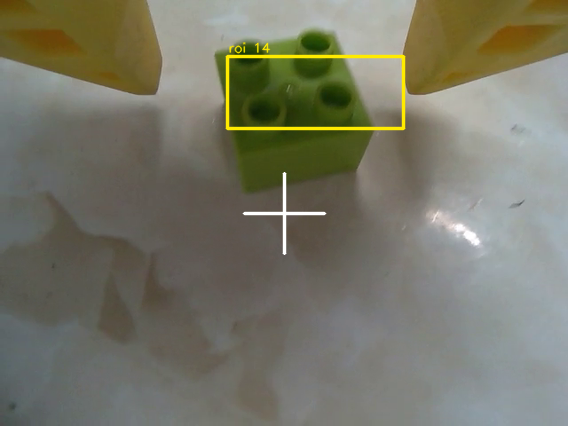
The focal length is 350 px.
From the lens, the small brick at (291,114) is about 8 cm away.
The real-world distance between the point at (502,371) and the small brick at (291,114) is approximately 7 cm.
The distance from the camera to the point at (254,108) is 8 cm.
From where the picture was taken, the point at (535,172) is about 10 cm away.
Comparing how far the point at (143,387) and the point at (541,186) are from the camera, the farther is the point at (541,186).
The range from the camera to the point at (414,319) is 8 cm.
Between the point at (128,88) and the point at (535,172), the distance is 11 cm.
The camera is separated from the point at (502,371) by 8 cm.
